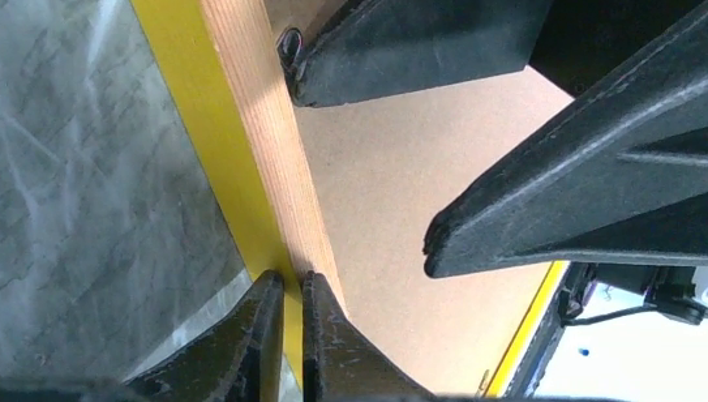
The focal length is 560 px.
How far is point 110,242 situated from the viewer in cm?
11.4

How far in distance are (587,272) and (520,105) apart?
17.27 inches

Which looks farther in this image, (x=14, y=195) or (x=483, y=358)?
(x=483, y=358)

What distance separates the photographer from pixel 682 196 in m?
0.119

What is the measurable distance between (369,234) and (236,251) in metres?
0.057

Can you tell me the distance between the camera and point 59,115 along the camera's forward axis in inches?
3.86

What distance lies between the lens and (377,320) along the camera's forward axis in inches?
8.59

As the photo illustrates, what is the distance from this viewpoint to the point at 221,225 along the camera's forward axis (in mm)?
141

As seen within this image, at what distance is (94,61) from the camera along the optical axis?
0.101 m

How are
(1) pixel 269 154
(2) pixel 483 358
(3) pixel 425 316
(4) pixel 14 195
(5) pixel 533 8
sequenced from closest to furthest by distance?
(4) pixel 14 195 → (1) pixel 269 154 → (5) pixel 533 8 → (3) pixel 425 316 → (2) pixel 483 358

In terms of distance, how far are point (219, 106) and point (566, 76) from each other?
10.0 centimetres

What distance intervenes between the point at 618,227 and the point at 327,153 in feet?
0.254

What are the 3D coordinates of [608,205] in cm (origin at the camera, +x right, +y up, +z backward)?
(4.6, -0.1, -10.6)

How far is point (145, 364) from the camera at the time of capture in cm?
13.2

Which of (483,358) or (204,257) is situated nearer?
(204,257)

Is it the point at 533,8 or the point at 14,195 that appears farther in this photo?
the point at 533,8

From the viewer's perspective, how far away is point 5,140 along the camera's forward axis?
0.091 m

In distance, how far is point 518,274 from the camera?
0.383 m

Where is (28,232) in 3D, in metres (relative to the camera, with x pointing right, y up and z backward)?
(-0.060, -0.006, -0.098)

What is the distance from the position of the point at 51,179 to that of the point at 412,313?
0.175m

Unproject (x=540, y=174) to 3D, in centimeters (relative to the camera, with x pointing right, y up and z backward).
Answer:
(2.9, 0.4, -8.9)

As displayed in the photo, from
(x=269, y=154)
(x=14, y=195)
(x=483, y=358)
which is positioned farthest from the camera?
(x=483, y=358)
